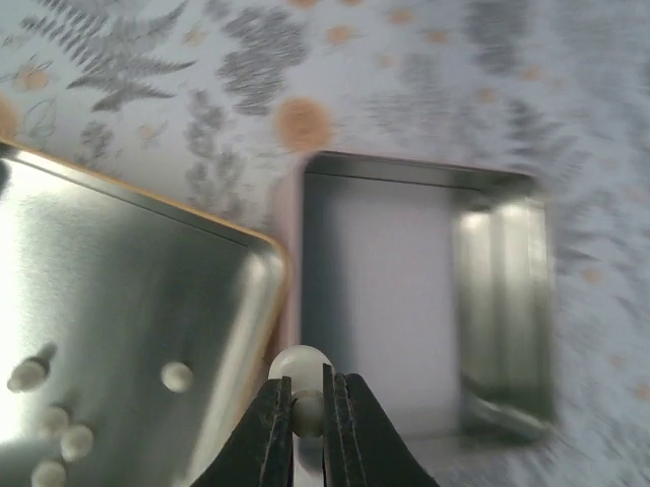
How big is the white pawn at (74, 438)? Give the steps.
Real size: about 1.8 cm
Endpoints: (69, 427), (83, 456)
Apparent size = sqrt((83 - 69)^2 + (456 - 427)^2) = 32 px
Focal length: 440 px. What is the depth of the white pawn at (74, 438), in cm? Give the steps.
Distance = focal length * real size / apparent size = 440 * 1.8 / 32 = 24.8 cm
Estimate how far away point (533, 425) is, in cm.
28.1
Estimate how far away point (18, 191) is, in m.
0.243
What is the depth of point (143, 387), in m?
0.253
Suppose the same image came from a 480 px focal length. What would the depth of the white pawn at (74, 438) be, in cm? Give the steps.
Distance = focal length * real size / apparent size = 480 * 1.8 / 32 = 27.0 cm
